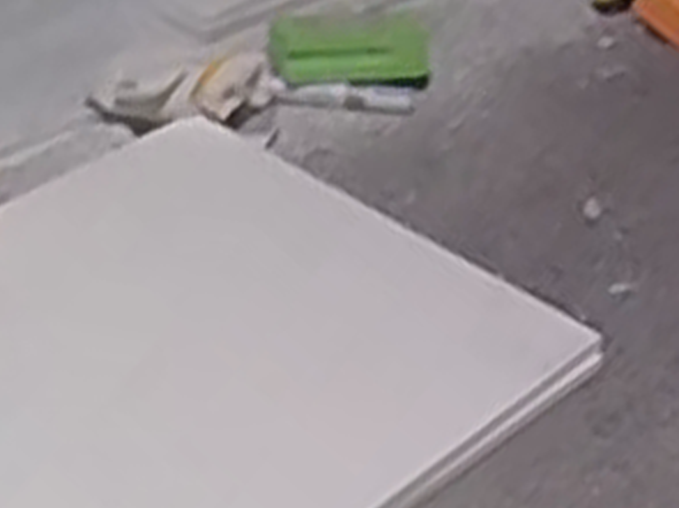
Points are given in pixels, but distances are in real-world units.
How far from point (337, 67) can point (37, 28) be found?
22.6cm

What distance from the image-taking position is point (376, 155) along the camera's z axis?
956mm

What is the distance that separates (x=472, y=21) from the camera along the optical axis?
3.495 feet

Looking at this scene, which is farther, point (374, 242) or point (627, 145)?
point (627, 145)

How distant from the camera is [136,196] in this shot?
0.88 m

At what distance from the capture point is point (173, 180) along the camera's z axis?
35.18 inches

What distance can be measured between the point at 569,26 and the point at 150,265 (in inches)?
15.32

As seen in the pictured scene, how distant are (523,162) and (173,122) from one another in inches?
8.35

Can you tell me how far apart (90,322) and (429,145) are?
26.3 cm

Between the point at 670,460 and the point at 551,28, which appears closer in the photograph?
the point at 670,460

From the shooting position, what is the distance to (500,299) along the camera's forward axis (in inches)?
32.46

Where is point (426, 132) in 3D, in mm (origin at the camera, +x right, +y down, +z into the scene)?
(54, -75, 979)

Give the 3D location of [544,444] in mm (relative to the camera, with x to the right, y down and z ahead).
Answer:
(97, 91, 749)

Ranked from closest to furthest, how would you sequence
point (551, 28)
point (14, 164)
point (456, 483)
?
point (456, 483)
point (14, 164)
point (551, 28)

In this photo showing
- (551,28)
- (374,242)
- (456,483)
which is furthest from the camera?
(551,28)

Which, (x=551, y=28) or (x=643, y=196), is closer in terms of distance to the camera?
(x=643, y=196)

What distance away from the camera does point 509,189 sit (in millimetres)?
941

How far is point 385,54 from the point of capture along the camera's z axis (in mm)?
993

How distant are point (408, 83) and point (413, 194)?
0.352 feet

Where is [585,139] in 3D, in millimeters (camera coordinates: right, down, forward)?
(152, -71, 976)

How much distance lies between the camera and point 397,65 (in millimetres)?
1000

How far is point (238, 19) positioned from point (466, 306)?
1.066 feet

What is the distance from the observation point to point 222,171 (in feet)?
2.97
